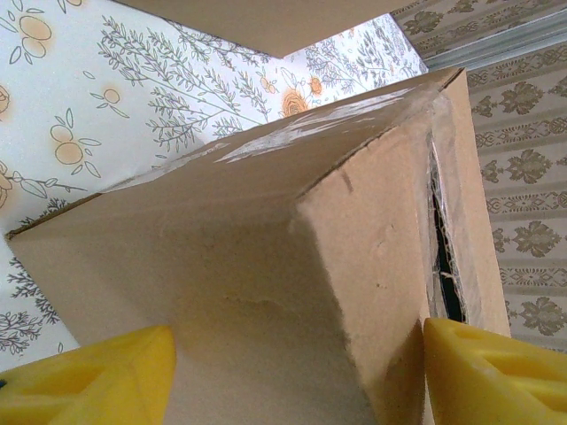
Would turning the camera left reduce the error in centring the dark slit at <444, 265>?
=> No.
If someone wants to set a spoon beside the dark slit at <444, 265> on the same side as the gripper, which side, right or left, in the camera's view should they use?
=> Left.
